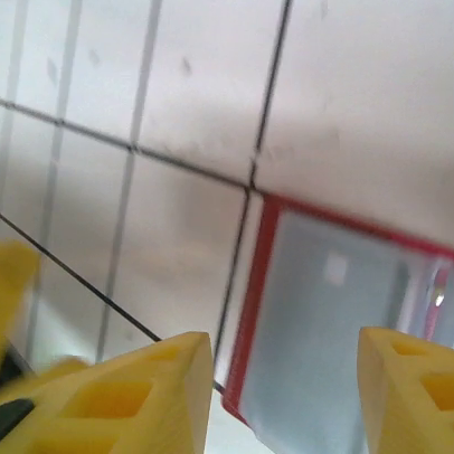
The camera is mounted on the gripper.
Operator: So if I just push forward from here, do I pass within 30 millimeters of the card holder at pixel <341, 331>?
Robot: No.
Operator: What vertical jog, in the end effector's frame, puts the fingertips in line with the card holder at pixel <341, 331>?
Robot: Shift 0.056 meters down.
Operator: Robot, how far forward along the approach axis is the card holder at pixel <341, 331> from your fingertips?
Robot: Close to 0.064 meters.
